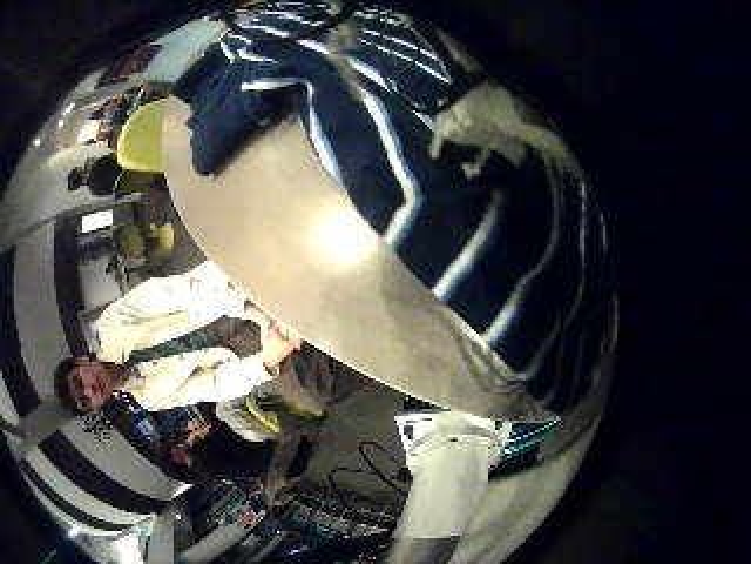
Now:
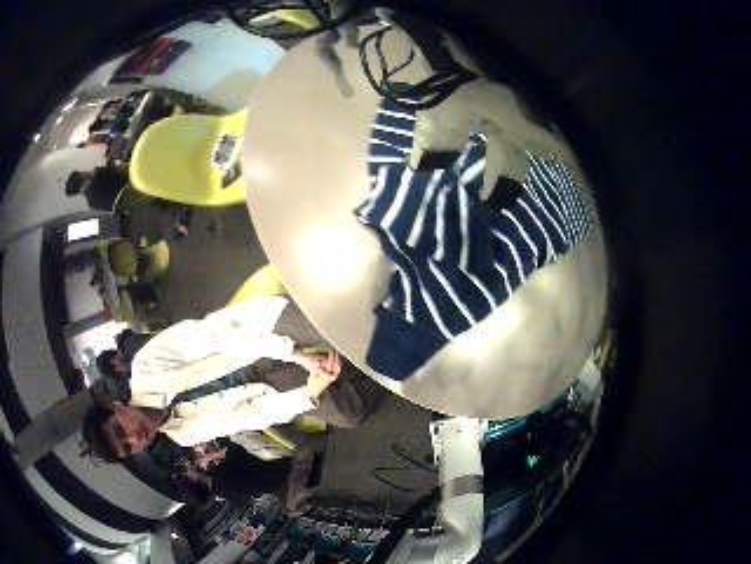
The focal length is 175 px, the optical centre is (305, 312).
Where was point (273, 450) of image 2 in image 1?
[256, 431]
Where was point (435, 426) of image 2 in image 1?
[406, 422]
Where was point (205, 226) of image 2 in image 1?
hidden
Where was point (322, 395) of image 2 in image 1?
[283, 365]
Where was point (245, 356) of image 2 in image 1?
[201, 314]
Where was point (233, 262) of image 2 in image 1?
hidden
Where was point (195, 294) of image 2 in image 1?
hidden
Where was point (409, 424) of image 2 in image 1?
hidden
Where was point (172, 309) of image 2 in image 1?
hidden
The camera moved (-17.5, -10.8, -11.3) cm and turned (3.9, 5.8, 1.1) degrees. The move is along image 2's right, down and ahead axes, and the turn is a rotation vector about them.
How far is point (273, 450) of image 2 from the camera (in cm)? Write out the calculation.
Same point in image 1: (256, 431)
Lens distortion: too large to triangulate
Estimated depth ≈ 100.9 cm
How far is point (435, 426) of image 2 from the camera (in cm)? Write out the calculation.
Same point in image 1: (406, 422)
Lens distortion: too large to triangulate
Estimated depth ≈ 27.5 cm
